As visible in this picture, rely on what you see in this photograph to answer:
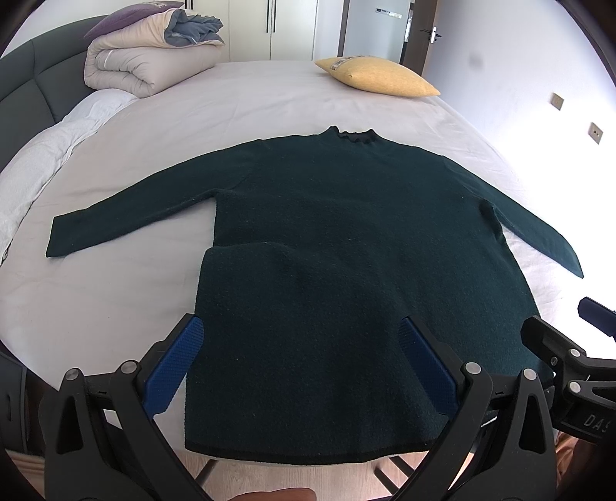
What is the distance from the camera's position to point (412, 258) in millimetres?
303

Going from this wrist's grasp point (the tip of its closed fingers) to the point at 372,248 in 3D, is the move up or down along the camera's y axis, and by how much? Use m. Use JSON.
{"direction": "up", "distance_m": 0.037}

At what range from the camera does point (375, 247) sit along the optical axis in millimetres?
312

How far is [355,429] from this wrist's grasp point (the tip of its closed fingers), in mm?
154

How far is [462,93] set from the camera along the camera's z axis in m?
1.361

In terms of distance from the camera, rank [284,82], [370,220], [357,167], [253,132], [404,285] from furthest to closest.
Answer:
[284,82]
[253,132]
[357,167]
[370,220]
[404,285]

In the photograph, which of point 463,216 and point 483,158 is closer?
point 463,216

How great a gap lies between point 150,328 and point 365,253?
12.06 inches

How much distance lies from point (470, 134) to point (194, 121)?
1.062 m

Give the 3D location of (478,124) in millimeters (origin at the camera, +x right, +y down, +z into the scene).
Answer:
(1421, -1020, 1354)

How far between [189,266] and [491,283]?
45.7cm

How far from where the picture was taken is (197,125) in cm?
61.7

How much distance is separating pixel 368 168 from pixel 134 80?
1241 millimetres

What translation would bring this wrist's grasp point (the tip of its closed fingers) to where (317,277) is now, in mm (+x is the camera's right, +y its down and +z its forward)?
(16, -2, 150)

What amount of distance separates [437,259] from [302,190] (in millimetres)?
228

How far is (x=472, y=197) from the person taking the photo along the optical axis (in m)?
0.388

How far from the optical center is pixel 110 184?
44.0cm

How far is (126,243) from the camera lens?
1.114ft

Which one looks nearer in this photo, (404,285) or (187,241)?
(404,285)

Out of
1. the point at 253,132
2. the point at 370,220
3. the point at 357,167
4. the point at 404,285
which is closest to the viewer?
the point at 404,285

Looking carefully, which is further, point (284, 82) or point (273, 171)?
point (284, 82)

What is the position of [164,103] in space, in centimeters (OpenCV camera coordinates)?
(-60.8, -64.1, 77.8)

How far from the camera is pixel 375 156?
453 millimetres

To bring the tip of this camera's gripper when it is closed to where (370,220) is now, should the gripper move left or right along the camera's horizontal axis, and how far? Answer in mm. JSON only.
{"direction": "right", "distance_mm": 100}

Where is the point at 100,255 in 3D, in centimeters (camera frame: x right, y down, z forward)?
(-36.7, 1.0, 31.8)

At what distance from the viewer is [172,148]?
531 mm

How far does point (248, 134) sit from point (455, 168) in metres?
0.522
